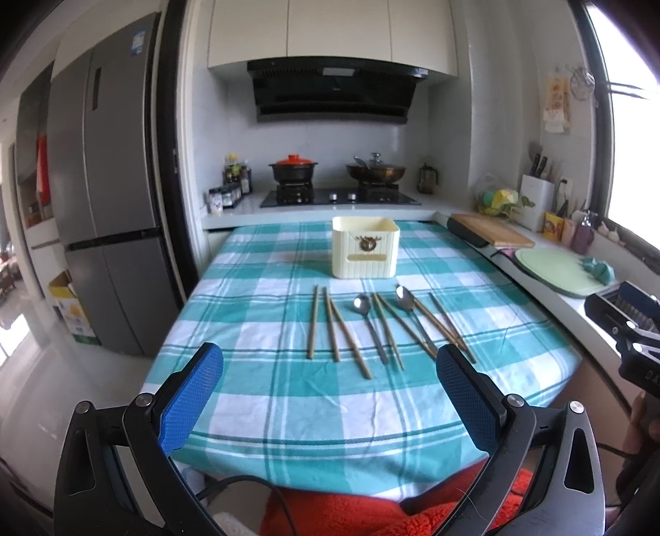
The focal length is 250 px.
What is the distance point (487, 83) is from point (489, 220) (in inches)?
30.22

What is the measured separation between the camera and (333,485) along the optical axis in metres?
0.220

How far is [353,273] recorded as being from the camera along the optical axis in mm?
632

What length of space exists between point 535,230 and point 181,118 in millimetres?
1551

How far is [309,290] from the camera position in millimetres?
591

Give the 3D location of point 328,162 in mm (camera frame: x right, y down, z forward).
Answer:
(1, -679, 1466)

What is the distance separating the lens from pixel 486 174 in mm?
1057

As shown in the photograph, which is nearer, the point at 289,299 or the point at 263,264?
the point at 289,299

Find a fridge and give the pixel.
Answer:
(103,185)

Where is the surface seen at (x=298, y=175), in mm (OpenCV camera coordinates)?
(-144, -476, 1180)

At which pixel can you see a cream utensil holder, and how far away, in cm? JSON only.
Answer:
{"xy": [365, 247], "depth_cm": 59.5}

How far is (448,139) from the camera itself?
118.7 centimetres

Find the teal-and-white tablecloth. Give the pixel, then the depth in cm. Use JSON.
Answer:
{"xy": [288, 412], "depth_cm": 30.7}

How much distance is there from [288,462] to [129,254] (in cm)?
117.6

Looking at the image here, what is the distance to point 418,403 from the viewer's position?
31.1cm

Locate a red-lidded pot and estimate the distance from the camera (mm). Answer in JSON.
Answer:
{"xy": [294, 166], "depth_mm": 1141}

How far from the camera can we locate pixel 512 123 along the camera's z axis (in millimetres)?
836

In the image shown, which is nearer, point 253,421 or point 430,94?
point 253,421

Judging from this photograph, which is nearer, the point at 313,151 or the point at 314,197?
the point at 314,197

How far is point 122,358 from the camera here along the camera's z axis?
1217 mm

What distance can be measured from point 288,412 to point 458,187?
1.326m
